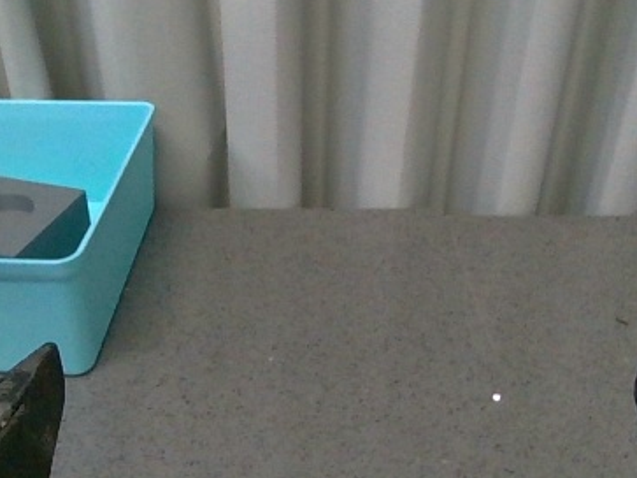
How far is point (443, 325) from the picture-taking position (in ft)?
1.695

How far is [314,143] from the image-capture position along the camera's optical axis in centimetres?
65.4

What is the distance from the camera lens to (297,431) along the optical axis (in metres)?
0.431

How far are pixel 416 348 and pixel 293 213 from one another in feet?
0.651

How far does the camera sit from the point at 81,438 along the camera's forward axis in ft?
1.377

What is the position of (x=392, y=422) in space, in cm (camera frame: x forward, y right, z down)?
(43.9, 4.5, 11.2)

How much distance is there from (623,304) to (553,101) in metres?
0.184

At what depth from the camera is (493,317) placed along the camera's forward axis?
0.526 metres

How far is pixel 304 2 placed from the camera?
573 millimetres

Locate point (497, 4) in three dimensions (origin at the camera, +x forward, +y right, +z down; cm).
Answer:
(59.0, 15.1, -19.9)

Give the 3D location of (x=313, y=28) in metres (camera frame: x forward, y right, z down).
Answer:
(0.592, -0.005, -0.180)

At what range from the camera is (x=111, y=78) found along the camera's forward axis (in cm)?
60.3

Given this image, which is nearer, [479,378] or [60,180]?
[479,378]

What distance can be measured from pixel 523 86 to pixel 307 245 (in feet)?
0.749

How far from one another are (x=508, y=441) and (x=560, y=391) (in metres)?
0.061

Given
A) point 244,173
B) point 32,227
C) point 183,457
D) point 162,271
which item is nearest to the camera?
point 183,457

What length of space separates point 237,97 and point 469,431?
0.335 metres

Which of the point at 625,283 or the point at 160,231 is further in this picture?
the point at 160,231

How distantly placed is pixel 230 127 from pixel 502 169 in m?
0.252

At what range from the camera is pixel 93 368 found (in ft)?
1.537

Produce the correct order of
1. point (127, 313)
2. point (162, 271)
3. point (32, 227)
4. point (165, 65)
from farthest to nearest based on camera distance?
point (165, 65) → point (162, 271) → point (127, 313) → point (32, 227)

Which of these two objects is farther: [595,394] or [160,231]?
[160,231]

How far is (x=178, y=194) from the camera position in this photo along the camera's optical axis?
2.228ft
